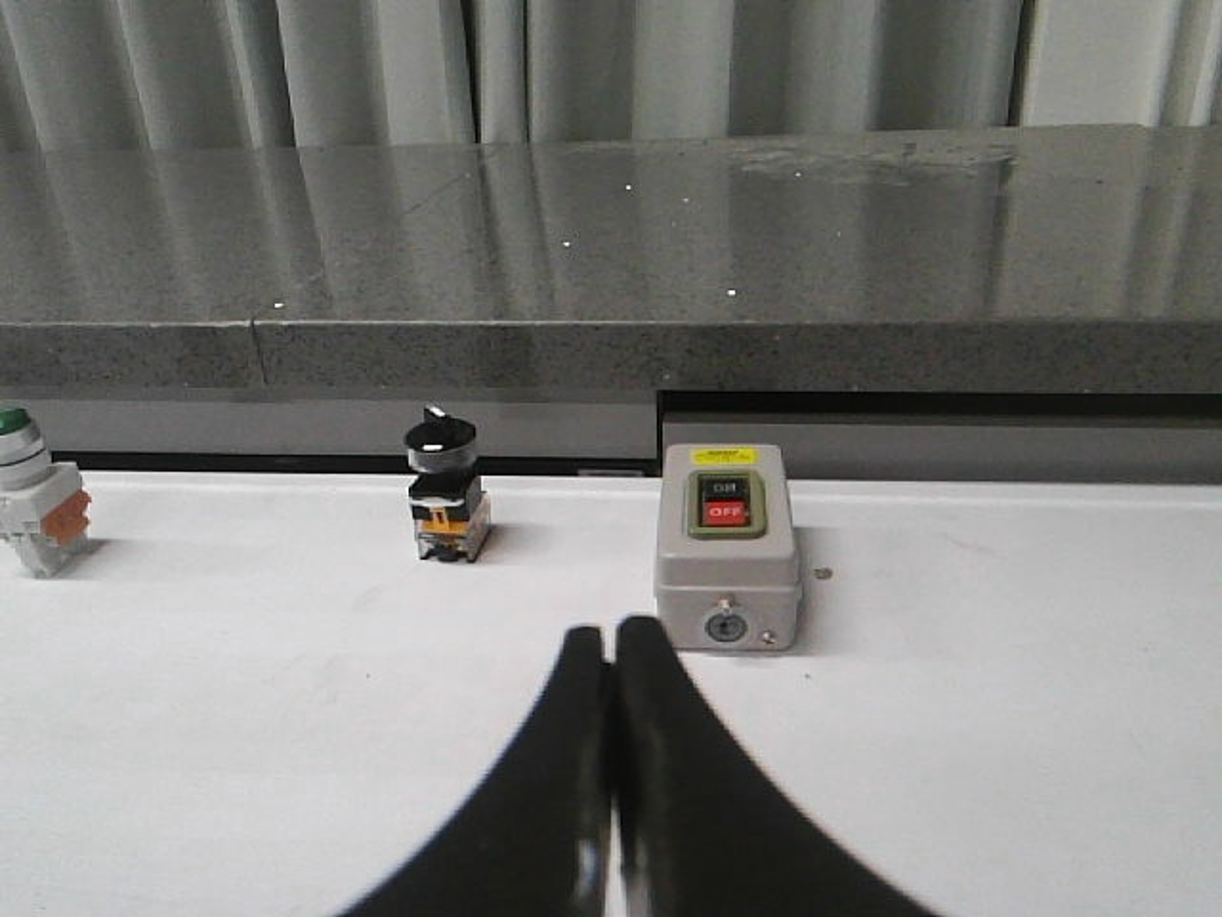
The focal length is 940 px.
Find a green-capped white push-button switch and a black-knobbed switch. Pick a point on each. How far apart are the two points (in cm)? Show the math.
Green-capped white push-button switch: pixel (33, 490), depth ≈ 45.2 cm
Black-knobbed switch: pixel (447, 497), depth ≈ 45.1 cm
Offset in the image plane ≈ 19.7 cm
Depth offset = 45.2 − 45.1 = 0.1 cm
Distance = √(offset in the image plane² + depth offset²) = √(19.7² + 0.1²) = 19.7 cm
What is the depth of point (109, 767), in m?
0.354
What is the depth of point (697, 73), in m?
1.044
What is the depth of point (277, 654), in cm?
41.1
